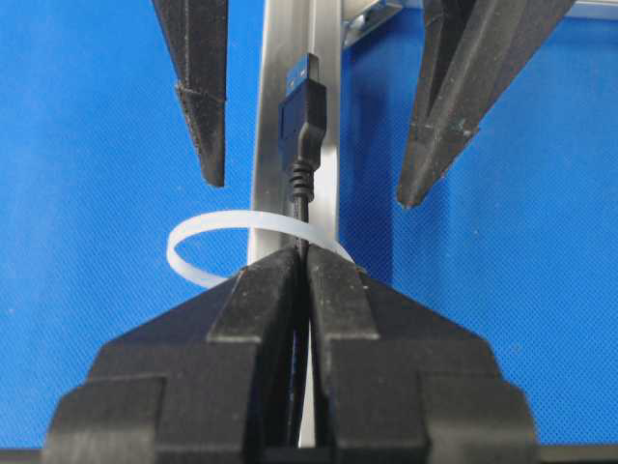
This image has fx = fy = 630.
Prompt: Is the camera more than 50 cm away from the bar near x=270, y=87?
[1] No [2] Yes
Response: 1

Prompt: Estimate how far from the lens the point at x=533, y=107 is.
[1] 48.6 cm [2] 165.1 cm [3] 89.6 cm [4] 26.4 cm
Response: 4

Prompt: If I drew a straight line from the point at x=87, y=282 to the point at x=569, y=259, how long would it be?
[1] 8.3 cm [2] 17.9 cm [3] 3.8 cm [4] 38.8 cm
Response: 2

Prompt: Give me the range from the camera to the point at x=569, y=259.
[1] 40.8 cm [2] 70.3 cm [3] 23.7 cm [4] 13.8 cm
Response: 3

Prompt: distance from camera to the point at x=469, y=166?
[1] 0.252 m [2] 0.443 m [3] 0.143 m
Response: 1

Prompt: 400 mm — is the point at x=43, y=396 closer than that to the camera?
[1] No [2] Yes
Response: 2

